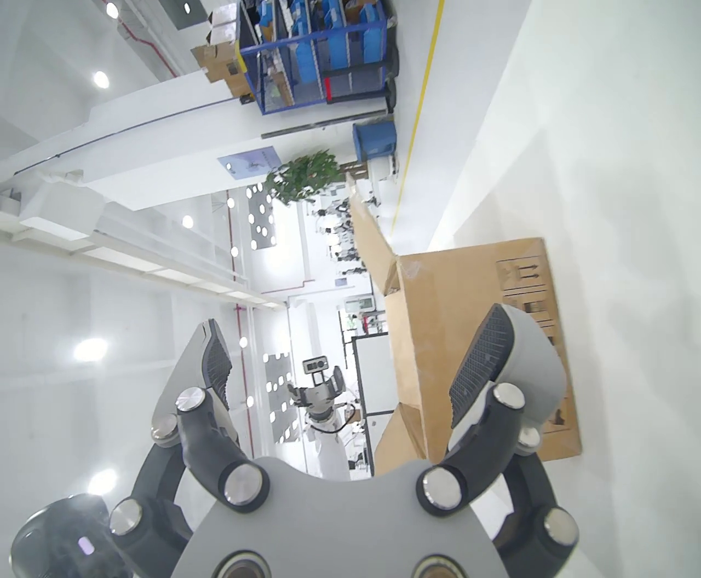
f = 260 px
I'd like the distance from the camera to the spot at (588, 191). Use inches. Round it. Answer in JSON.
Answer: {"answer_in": 8}
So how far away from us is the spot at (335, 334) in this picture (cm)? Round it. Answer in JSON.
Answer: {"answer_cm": 693}
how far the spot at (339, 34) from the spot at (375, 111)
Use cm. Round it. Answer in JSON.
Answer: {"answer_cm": 84}
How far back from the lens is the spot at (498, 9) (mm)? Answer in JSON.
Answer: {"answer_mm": 1101}
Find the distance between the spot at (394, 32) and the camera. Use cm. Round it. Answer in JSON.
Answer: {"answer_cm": 270}
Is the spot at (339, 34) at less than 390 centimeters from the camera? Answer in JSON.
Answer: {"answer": true}
